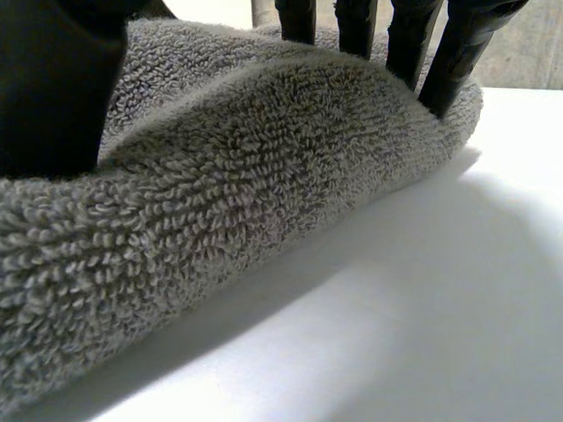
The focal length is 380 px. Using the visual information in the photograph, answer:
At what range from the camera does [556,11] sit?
46.7 cm

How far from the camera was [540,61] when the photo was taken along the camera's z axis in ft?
1.623

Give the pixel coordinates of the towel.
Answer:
(242,171)

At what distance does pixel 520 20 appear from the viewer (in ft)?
1.627

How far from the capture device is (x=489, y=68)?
0.539 m
